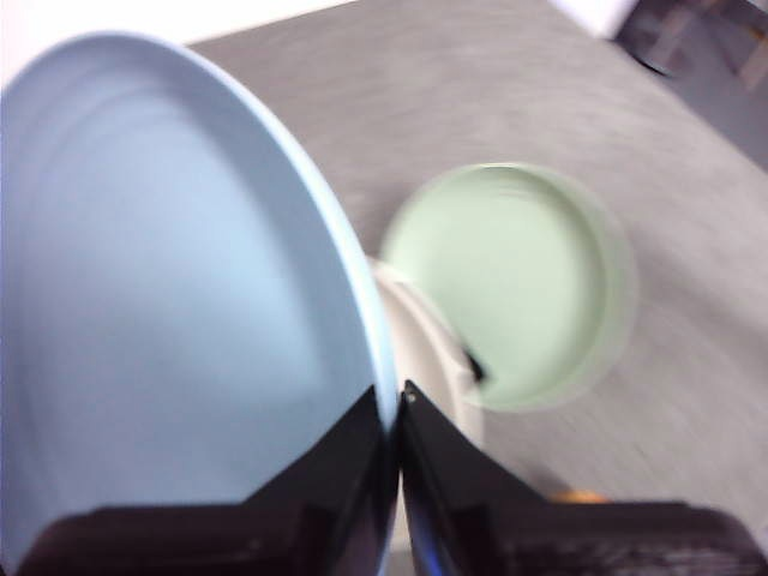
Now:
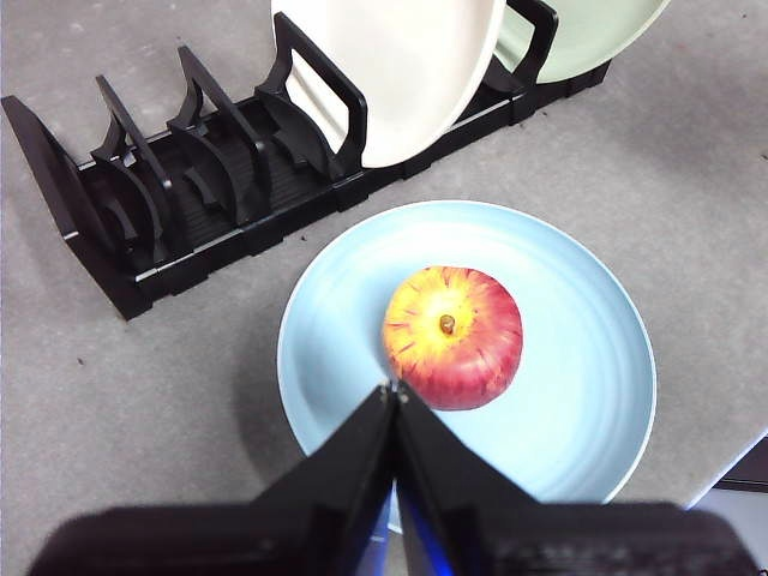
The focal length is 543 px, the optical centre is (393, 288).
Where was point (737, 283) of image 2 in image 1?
out of view
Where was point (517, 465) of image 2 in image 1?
out of view
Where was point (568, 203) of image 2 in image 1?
hidden
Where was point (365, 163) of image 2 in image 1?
hidden
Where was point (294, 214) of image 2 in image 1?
out of view
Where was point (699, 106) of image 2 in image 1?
[590, 398]
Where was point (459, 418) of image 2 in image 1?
out of view
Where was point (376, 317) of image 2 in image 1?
out of view
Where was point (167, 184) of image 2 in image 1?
out of view
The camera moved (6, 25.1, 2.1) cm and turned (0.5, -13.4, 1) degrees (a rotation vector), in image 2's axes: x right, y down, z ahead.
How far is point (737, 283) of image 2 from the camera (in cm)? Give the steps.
Match in image 1: out of view, so can't triangulate
Depth by eye ≈ 35.1 cm
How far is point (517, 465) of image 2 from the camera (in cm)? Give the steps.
Match in image 1: out of view, so can't triangulate
Depth by eye ≈ 28.6 cm
